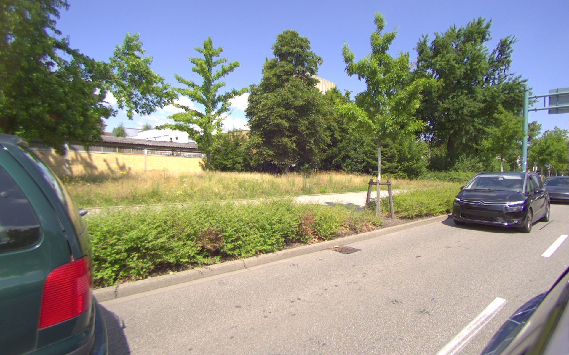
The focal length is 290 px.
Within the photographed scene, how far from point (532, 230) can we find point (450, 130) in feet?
99.9

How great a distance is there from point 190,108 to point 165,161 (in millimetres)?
9751

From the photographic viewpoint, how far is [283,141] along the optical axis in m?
20.0

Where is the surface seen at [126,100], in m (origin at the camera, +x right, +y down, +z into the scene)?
(-6.83, -3.15, 13.05)

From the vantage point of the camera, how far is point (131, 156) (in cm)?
2321

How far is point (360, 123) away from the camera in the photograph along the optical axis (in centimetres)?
877

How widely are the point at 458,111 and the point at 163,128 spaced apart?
1213 inches

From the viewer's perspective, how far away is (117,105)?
1274 cm

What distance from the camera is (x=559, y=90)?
21.2 m

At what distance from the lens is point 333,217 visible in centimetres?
672

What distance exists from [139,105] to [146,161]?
11.0 metres

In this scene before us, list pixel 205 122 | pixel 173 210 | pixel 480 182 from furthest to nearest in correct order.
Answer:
pixel 205 122
pixel 480 182
pixel 173 210

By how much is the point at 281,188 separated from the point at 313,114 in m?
7.30

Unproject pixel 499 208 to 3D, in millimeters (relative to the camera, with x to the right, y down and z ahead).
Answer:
(5791, 869, 7798)

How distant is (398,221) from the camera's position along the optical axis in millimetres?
8609

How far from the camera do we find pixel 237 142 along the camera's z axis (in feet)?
94.3

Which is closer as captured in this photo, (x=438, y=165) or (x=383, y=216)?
(x=383, y=216)

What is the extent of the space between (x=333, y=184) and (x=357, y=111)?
9488mm

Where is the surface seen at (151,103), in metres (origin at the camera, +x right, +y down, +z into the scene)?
(-6.30, -3.31, 14.38)

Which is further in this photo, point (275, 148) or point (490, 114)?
point (490, 114)

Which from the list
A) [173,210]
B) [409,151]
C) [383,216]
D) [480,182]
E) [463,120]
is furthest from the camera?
[463,120]

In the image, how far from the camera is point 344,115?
27.3 feet

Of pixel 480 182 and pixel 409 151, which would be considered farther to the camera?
pixel 409 151
